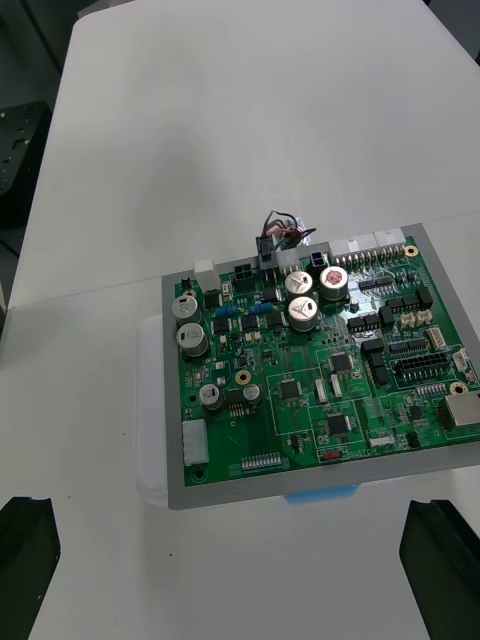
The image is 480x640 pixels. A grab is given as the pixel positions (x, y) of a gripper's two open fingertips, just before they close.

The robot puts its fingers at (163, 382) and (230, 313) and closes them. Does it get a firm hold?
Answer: Yes

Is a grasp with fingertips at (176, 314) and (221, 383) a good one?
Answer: No

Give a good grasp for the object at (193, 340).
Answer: [[162, 380], [231, 315]]

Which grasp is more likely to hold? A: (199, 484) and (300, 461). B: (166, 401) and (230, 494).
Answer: B

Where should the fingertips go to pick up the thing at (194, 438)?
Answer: [[168, 447], [226, 438]]

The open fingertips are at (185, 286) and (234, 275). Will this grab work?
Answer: Yes

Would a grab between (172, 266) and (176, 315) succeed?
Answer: No

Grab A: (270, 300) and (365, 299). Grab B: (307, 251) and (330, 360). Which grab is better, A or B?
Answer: A

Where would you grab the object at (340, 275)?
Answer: [[270, 302], [364, 302]]

